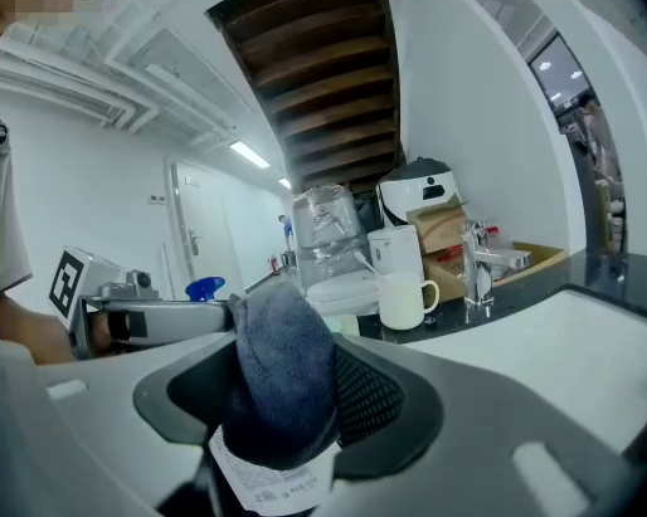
Of point (x=210, y=164) and the dark blue cloth located at (x=282, y=364), the more distant from the viewpoint is point (x=210, y=164).
The distance from the dark blue cloth located at (x=282, y=364) to point (x=210, y=164) is 321.0 cm.
The camera's distance to point (x=132, y=215) is greater than its distance to point (x=402, y=266) by 21.1 cm.
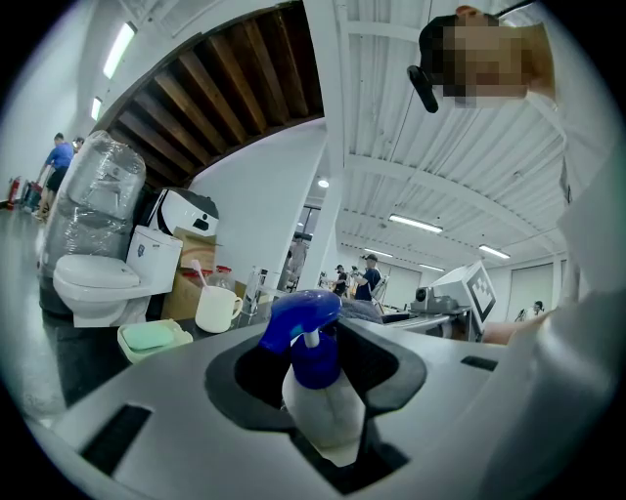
Of point (x=267, y=114) and point (x=433, y=312), the more distant from the viewpoint is point (x=267, y=114).
The distance from point (x=401, y=131) to point (x=418, y=281) is 455.5 cm.
The camera's distance to point (x=418, y=281) is greater than its distance to point (x=222, y=226) by 288.5 cm.
